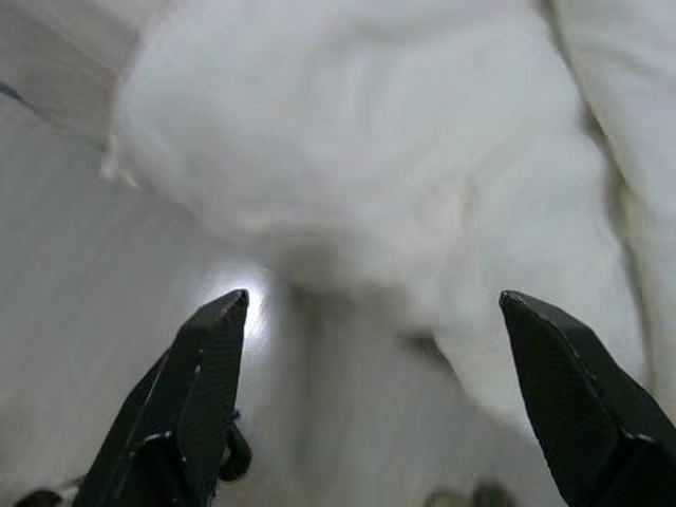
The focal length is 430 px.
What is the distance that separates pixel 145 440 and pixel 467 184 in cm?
23.5

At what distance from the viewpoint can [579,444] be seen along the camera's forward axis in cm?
7.8

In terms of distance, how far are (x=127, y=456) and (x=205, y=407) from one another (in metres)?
0.017

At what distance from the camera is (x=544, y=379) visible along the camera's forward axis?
91mm

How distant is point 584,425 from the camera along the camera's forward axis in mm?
76

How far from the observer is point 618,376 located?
75 millimetres

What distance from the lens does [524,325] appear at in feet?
0.327

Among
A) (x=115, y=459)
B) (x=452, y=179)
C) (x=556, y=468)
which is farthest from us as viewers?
(x=452, y=179)

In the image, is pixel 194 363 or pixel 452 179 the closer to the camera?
pixel 194 363

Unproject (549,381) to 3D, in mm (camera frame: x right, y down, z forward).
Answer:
(44, 28, 89)

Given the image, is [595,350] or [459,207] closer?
[595,350]

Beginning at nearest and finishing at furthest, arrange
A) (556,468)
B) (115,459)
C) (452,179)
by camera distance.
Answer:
(115,459)
(556,468)
(452,179)

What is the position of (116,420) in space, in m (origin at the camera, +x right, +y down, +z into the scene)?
(-0.037, 0.029, 0.071)

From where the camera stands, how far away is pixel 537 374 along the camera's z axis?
9.5 cm

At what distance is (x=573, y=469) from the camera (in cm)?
8.0

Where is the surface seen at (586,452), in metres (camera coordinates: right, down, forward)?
(0.044, 0.037, 0.076)

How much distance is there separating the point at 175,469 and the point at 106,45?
0.927 feet

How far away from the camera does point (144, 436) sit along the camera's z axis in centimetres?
6.6

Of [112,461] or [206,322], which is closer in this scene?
[112,461]

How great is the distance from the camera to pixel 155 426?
67 millimetres

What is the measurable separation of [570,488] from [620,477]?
0.044 feet
